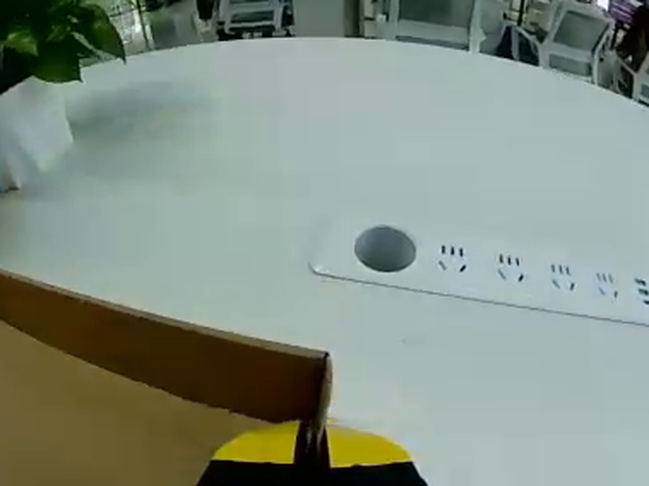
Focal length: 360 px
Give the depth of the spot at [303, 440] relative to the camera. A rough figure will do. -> Approx. 0.09 meters.
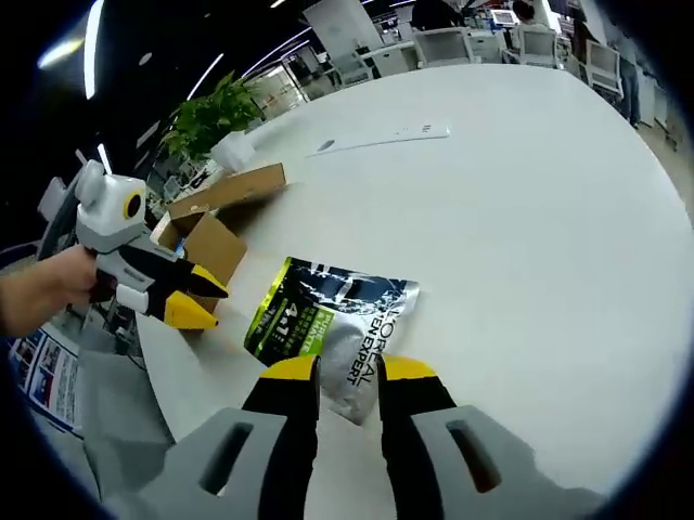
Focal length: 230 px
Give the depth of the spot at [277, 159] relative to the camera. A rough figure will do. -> Approx. 0.54 meters.
